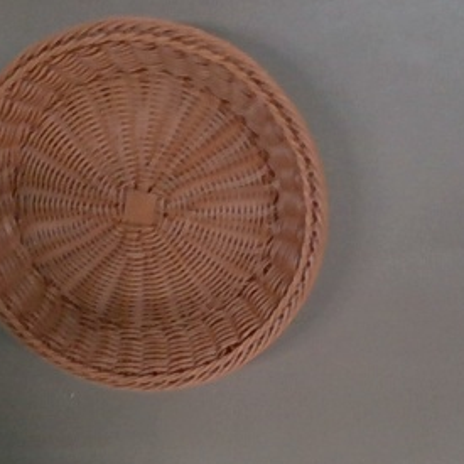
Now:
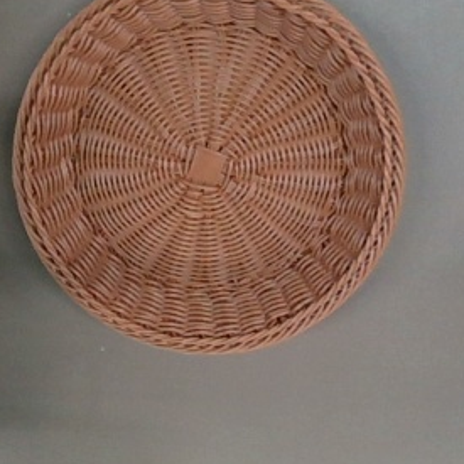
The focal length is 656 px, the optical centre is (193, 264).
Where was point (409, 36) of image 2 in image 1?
[317, 58]
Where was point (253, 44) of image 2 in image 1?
[167, 86]
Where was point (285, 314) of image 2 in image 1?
[235, 343]
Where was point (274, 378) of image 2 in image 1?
[243, 407]
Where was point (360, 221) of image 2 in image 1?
[293, 243]
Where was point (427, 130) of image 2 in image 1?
[352, 146]
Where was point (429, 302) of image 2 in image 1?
[385, 315]
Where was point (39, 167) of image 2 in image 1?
out of view
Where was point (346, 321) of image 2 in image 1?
[305, 343]
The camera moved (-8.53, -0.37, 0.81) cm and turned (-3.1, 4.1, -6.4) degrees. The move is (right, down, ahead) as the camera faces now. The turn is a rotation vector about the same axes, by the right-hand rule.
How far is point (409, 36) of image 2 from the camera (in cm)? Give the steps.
Match in image 1: (317, 58)
Lens distortion: small
Without the rotation = (317, 58) rotated by (3.1, -4.1, 6.4) degrees = (295, 34)
Disparity in x = 295 − 409 = -114 px
Pixels from centre = 295 − 193 = 102 px
Depth = (focal length × move right − pixels from centre × move ahead) / disparity = (656 × (-8.53) − 102 × 0.81) / (-114) = (-5595.68 − 82.62) / (-114) = -5678.3 / (-114) = 49.8 cm
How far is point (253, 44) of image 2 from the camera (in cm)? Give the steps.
Match in image 1: (167, 86)
Lens distortion: small
Without the rotation = (167, 86) rotated by (3.1, -4.1, 6.4) degrees = (142, 42)
Disparity in x = 142 − 253 = -111 px
Pixels from centre = 142 − 193 = -51 px
Depth = (focal length × move right − pixels from centre × move ahead) / disparity = (656 × (-8.53) − (-51) × 0.81) / (-111) = (-5595.68 − (-41.31)) / (-111) = -5554.37 / (-111) = 50.0 cm
